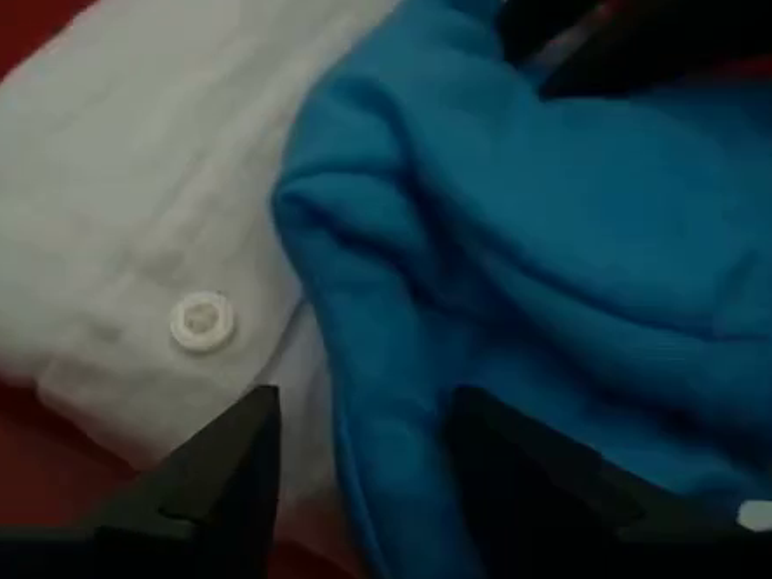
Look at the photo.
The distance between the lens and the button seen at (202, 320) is 4.6in.
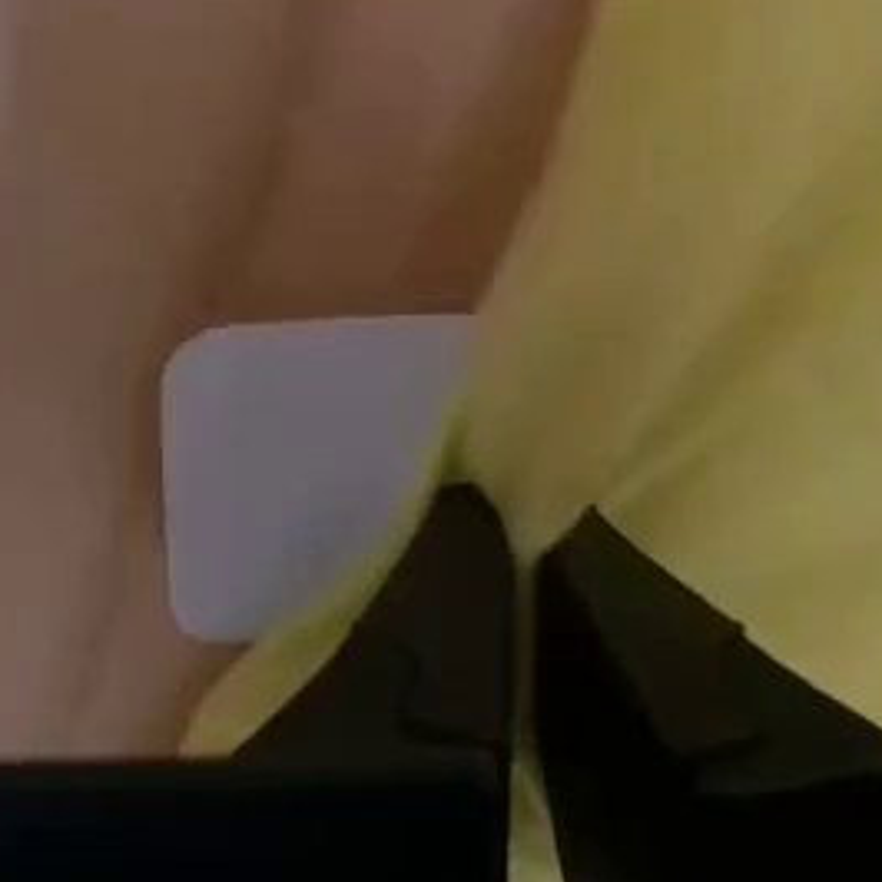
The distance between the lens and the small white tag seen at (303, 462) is 4.1in.
